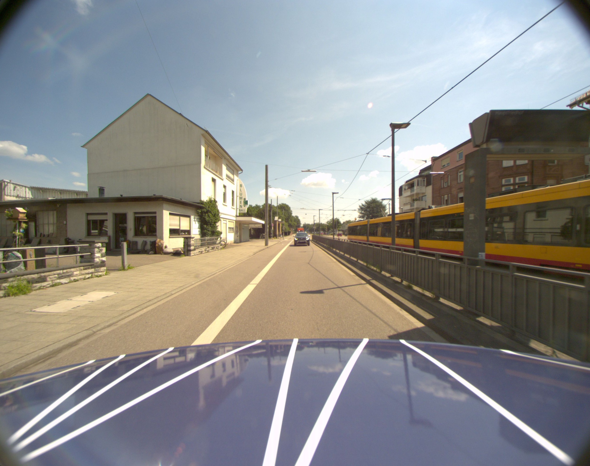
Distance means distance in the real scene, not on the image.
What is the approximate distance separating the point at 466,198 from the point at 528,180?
29.1 m

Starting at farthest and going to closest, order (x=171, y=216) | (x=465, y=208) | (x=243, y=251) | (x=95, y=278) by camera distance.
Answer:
(x=243, y=251) → (x=171, y=216) → (x=95, y=278) → (x=465, y=208)

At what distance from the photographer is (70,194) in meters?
28.4

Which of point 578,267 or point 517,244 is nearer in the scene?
point 578,267

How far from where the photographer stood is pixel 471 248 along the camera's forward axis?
3.37 m

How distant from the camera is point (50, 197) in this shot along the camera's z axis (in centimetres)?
2737

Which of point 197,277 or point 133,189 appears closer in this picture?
point 197,277

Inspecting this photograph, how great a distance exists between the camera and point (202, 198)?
17.6 m

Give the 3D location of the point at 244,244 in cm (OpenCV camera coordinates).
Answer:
(-640, 116, 2572)

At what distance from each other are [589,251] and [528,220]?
198 cm

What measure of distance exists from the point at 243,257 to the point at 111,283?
7.51m

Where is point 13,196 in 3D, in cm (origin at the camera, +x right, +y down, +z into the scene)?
(-3331, -458, 2445)

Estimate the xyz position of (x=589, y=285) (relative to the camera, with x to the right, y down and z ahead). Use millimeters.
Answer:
(9263, 1573, 6547)

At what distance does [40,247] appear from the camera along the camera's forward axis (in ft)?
46.4

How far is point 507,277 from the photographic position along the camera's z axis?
8.08 m

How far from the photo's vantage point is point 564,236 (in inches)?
293

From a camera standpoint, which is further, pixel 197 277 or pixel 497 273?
pixel 497 273

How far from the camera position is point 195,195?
1758 cm

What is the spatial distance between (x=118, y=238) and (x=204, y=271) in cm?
895

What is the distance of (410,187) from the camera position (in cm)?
4336

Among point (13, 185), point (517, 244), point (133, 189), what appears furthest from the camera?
point (13, 185)

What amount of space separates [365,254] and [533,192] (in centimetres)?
705

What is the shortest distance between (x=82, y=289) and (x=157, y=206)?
310 inches
